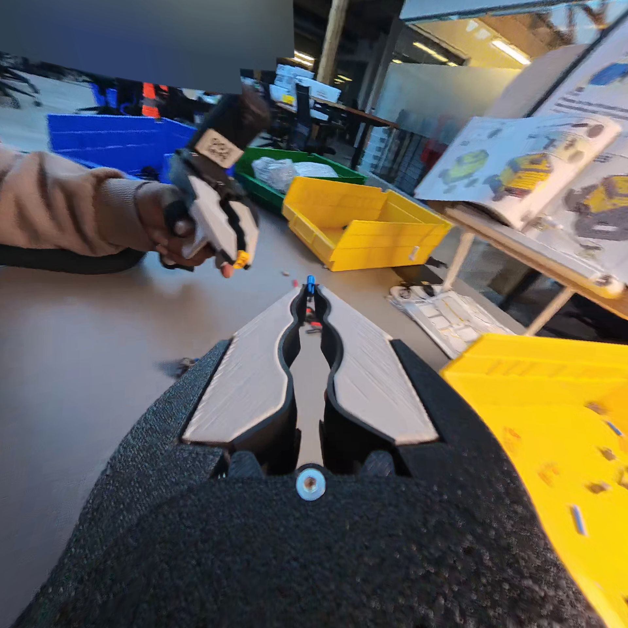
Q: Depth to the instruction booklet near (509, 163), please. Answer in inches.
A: The camera is 12.5 in from the instruction booklet near (509, 163).
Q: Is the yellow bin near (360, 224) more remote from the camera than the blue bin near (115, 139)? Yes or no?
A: no
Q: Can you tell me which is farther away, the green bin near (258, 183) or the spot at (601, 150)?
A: The farther one is the green bin near (258, 183).
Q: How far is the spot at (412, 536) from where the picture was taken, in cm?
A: Maybe 4.5 cm.
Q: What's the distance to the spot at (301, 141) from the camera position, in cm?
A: 333.2 cm or so.
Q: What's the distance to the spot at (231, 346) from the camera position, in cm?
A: Approximately 9.2 cm.
